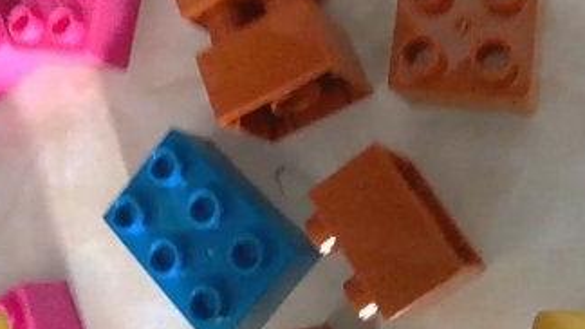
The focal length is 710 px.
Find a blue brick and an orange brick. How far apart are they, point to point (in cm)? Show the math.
Blue brick: pixel (221, 252), depth: about 17.3 cm
Orange brick: pixel (466, 44), depth: about 15.8 cm
Gap in the image plane: about 7.5 cm
Depth gap = 17.3 - 15.8 = 1.5 cm
Total distance = sqrt(gap in the image plane^2 + depth gap^2) = sqrt(7.5^2 + 1.5^2) = 7.6 cm
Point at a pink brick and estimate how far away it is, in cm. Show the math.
Pixel: (76, 13)
Edges: (18, 1), (137, 13)
Span in the image = sqrt((137 - 18)^2 + (13 - 1)^2) = 120 px
Real span: about 3.7 cm
Depth = focal length * real span / span in the image = 710 * 3.7 / 120 = 21.9 cm
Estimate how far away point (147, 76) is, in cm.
21.7
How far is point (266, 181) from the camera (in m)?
0.193
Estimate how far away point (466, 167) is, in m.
0.172
